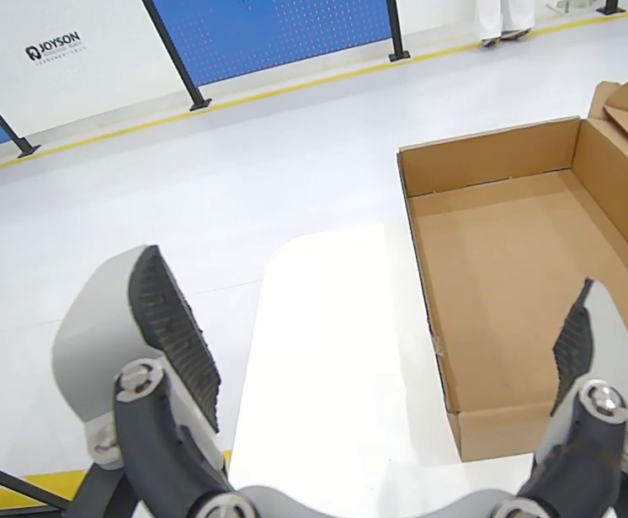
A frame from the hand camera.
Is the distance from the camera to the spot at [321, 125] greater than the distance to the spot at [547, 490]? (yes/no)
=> Yes.
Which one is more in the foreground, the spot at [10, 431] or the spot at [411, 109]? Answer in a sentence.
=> The spot at [10, 431] sits closer.
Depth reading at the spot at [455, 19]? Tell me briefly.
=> About 2.51 m.
